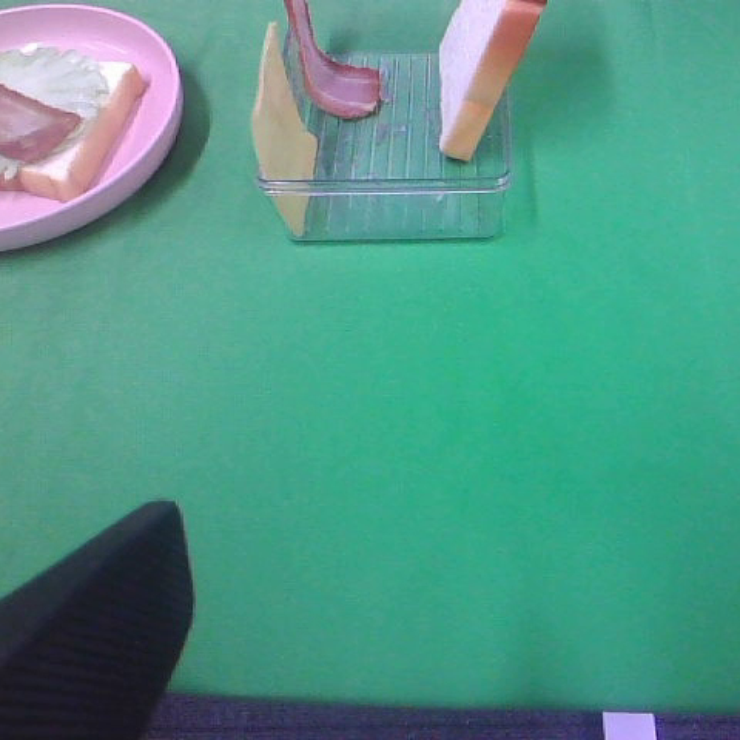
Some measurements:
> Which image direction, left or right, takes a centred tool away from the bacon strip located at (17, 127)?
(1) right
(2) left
(1) right
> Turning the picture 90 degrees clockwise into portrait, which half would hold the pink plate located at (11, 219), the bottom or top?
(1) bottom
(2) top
(2) top
